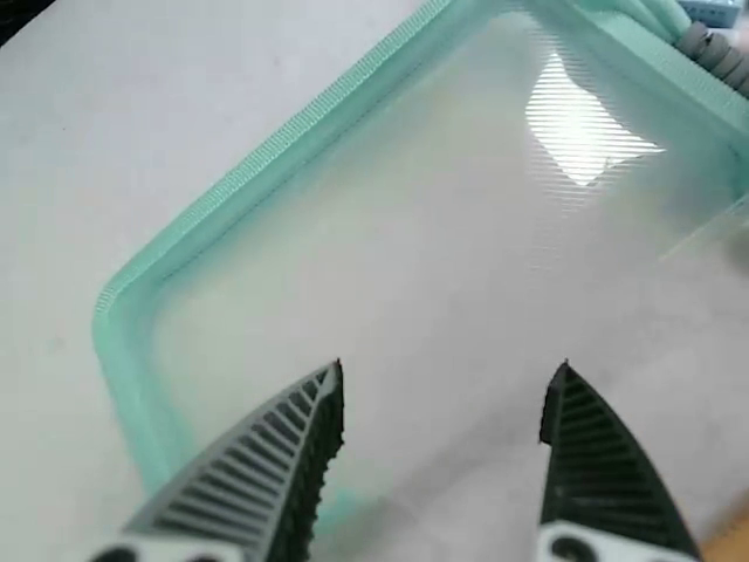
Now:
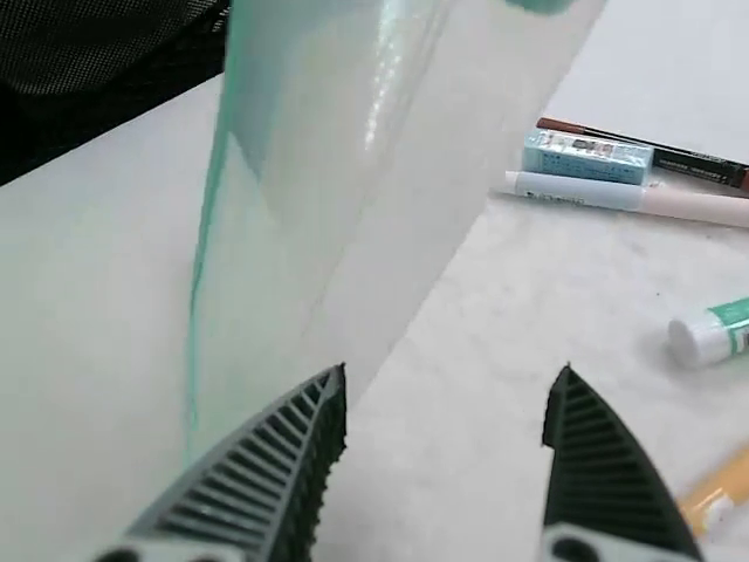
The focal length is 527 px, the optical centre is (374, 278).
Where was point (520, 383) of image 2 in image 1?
[585, 329]
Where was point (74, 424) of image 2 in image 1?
[65, 418]
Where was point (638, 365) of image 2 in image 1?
[737, 294]
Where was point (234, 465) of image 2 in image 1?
on the gripper
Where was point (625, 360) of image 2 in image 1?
[720, 288]
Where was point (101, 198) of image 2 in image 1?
[31, 133]
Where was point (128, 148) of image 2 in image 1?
[49, 60]
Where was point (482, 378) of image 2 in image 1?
[537, 326]
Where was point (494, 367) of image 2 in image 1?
[550, 310]
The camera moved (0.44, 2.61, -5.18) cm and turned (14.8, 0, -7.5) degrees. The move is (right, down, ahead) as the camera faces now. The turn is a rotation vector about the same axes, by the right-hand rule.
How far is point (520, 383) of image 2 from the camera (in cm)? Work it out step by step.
Match in image 1: (585, 329)
Lens distortion: small
With the camera's turn undone = (585, 329) rotated by (-14.8, 0, 7.5) degrees = (581, 503)
Disparity in y = 503 − 383 = 120 px
Pixels from centre = 503 − 278 = 225 px
Depth = (focal length × move down − pixels from centre × move ahead) ÷ disparity = (527 × 2.61 − 225 × (-5.18)) ÷ 120 = (1375.47 − (-1165.5)) ÷ 120 = 2540.97 ÷ 120 = 21.2 cm
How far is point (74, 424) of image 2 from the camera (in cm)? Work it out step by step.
Match in image 1: (65, 418)
Lens distortion: small
With the camera's turn undone = (65, 418) rotated by (-14.8, 0, 7.5) degrees = (7, 529)
Disparity in y = 529 − 424 = 105 px
Pixels from centre = 529 − 278 = 251 px
Depth = (focal length × move down − pixels from centre × move ahead) ÷ disparity = (527 × 2.61 − 251 × (-5.18)) ÷ 105 = (1375.47 − (-1300.18)) ÷ 105 = 2675.65 ÷ 105 = 25.5 cm
